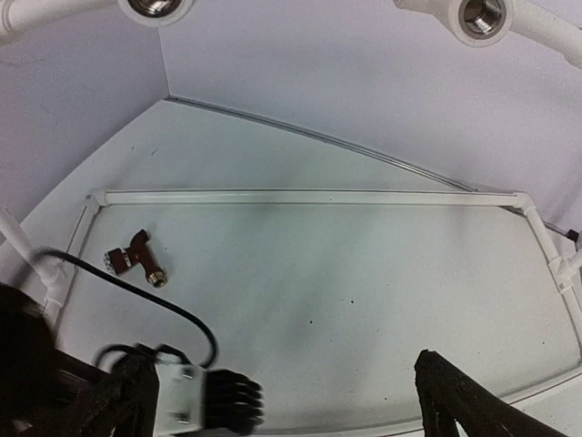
depth of the surface at 227,267 0.456 m
What distance separates the surface at 352,142 from the camera? 0.691 m
Give me the depth of the surface at 336,203. 0.544 m
Calculate the distance from the surface at 227,267 to the surface at 352,142. 0.416 m
The surface at 336,203 and the surface at 313,304: distance? 0.196 m
Estimate the camera's range to the surface at 87,283. 0.421 m
